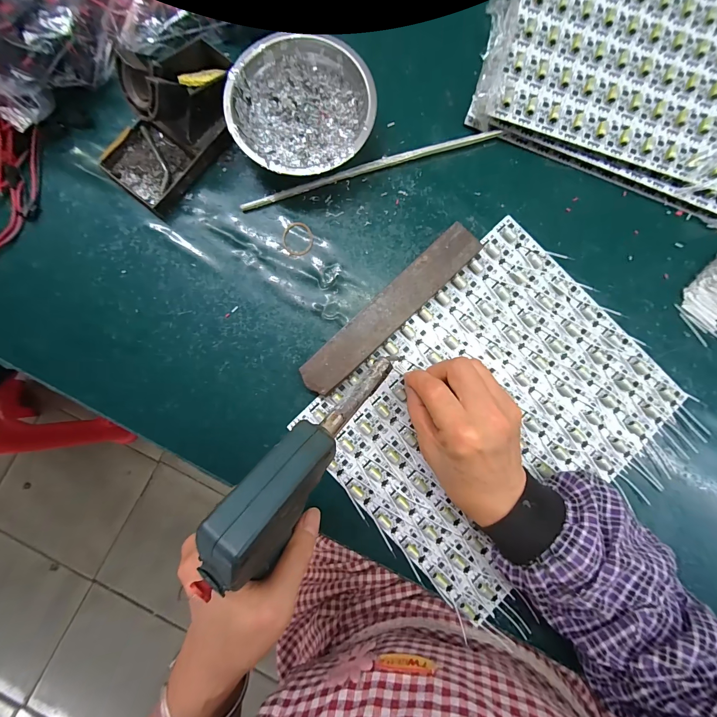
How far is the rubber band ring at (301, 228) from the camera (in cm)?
29.4
